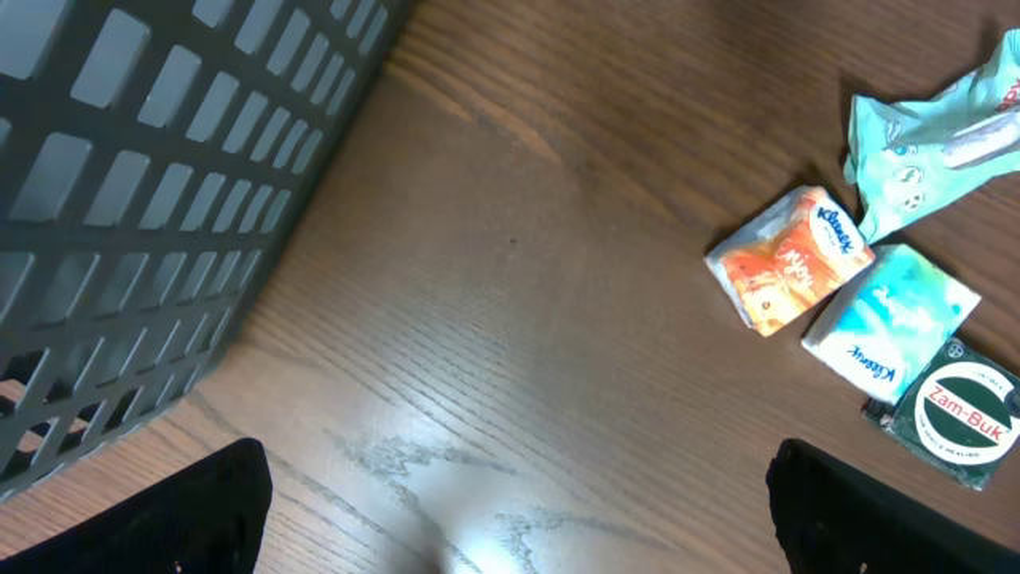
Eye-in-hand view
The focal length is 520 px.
1. Grasp planning: width of the teal Kleenex pack at x=890, y=319?
7.5cm
2. The orange packet at x=799, y=252 width?
7.4cm
3. From where this photo was taken, how far away is the green packet at x=953, y=423?
27.7cm
